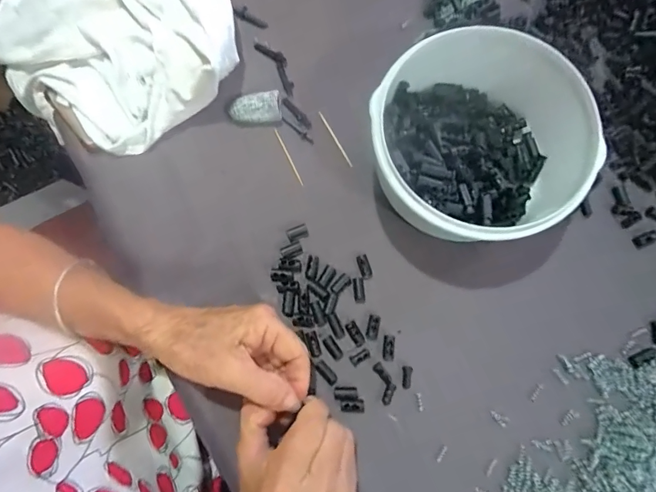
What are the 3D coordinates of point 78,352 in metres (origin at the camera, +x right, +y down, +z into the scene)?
(-0.169, 0.072, 0.278)

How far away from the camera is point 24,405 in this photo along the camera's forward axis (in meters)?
0.222

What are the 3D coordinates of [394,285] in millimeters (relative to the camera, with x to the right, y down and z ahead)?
(56, 34, 358)

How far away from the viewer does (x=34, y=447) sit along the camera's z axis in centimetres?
22.0

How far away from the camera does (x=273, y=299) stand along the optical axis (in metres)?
0.349

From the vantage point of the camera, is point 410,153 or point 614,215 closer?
point 410,153

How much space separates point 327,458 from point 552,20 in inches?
16.78

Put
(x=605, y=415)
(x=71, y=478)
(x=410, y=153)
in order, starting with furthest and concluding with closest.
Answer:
(x=605, y=415) > (x=410, y=153) > (x=71, y=478)

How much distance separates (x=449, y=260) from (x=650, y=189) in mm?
191

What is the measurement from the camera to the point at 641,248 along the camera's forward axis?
0.366m

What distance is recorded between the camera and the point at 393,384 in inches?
13.41

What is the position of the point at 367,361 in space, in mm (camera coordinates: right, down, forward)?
(32, 96, 347)

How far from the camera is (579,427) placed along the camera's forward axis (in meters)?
0.333

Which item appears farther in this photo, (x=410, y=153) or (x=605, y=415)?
(x=605, y=415)

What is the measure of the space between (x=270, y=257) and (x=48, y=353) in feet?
0.558

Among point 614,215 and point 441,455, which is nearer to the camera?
point 441,455

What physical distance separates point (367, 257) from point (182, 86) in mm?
213

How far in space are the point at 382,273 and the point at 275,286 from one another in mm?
92

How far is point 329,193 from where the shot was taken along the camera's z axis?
371 millimetres

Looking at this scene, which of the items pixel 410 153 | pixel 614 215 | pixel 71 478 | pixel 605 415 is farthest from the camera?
pixel 614 215

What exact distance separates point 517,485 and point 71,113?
487mm

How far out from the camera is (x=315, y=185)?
373mm

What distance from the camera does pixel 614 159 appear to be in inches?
14.97
